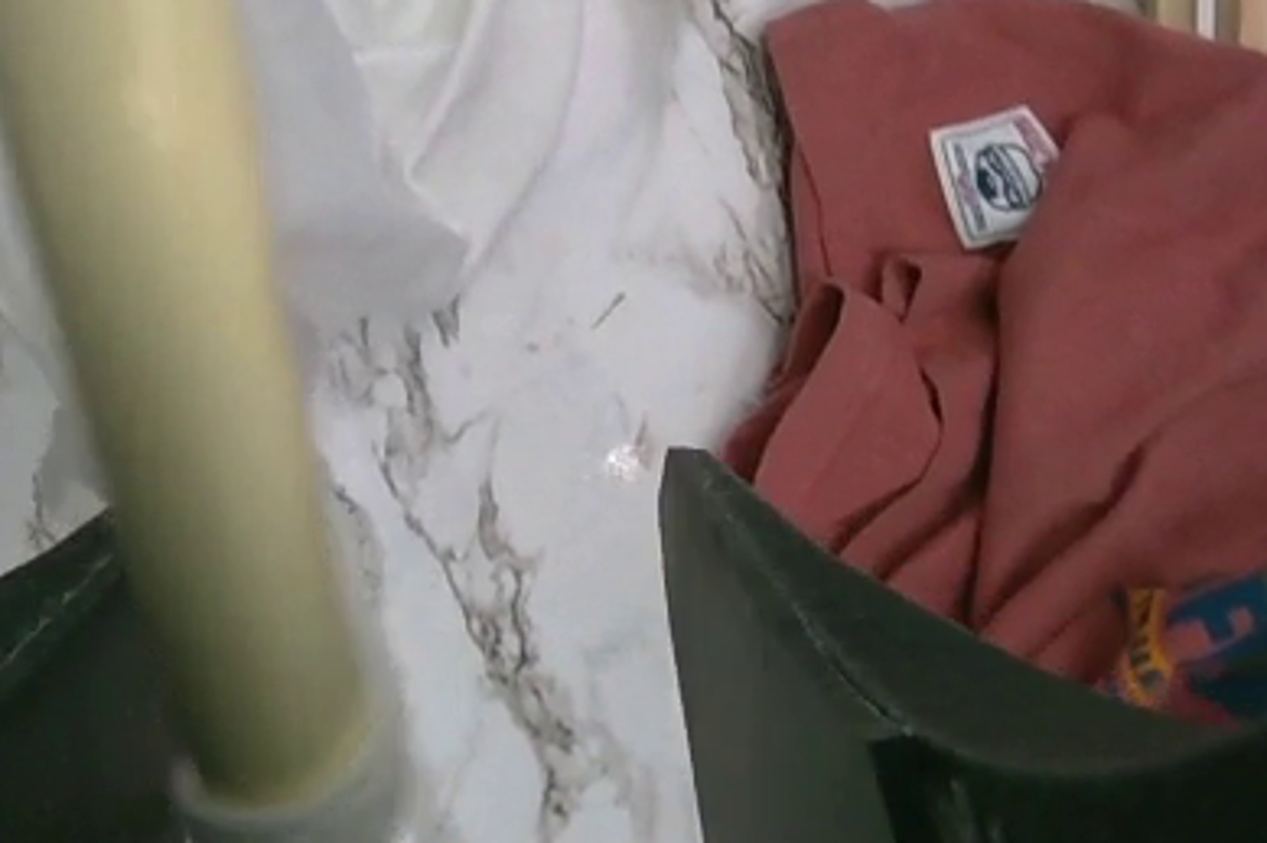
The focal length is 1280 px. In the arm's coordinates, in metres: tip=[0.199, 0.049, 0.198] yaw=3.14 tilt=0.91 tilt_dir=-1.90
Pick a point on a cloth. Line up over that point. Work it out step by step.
Cloth: pixel (1242, 353)
Spot straight below the gripper: (190, 374)
Gap right in the image ~ 0.287 m
Gap up in the image ~ -0.003 m
Image right, in the arm's axes = (cos(yaw), sin(yaw)) = (cos(3.14), sin(3.14)) = (-1.000, 0.002)
Image up, in the arm's axes = (-sin(yaw), cos(yaw)) = (-0.002, -1.000)
Move = gap right * image right + gap up * image up = 0.287 * (-1.000, 0.002) + (-0.003) * (-0.002, -1.000) = (-0.287, 0.004) m
Goal = tip + move = (0.199, 0.049) + (-0.287, 0.004) = (-0.088, 0.053) m
Distance to move = sqrt((-0.287)**2 + 0.004**2) = 0.287 m
Lined up before moving (within 0.02 m)? 0.287 >= 0.02, so no
